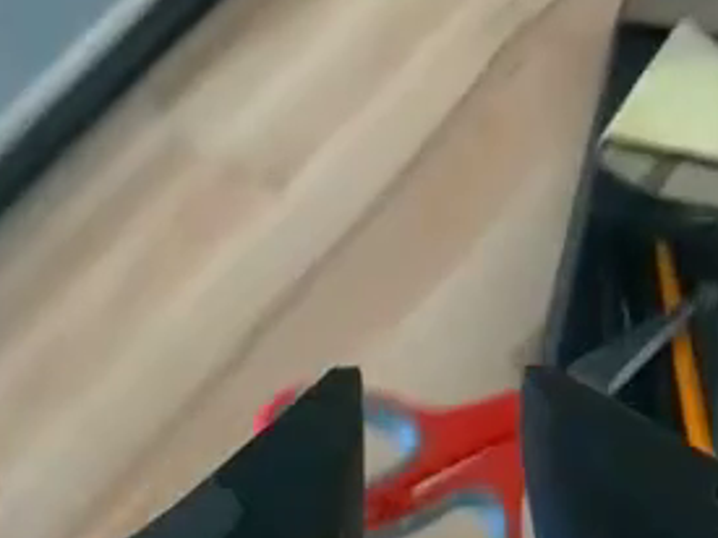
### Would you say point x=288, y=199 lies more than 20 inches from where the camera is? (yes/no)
no

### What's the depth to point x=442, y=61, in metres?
Maybe 0.414 metres.

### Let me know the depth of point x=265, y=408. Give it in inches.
Approximately 15.1 inches.

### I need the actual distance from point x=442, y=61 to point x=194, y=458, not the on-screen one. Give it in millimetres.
222 millimetres

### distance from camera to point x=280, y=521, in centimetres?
6.6 centimetres from the camera.

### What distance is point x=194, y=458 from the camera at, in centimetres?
Looks like 38.2 centimetres.

